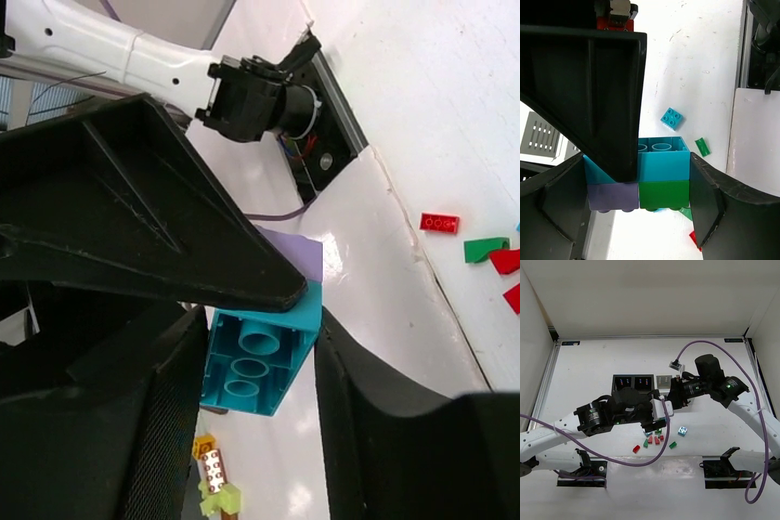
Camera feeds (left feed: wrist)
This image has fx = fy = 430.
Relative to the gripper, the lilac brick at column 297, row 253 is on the right.
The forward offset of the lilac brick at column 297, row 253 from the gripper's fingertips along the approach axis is 14 mm.
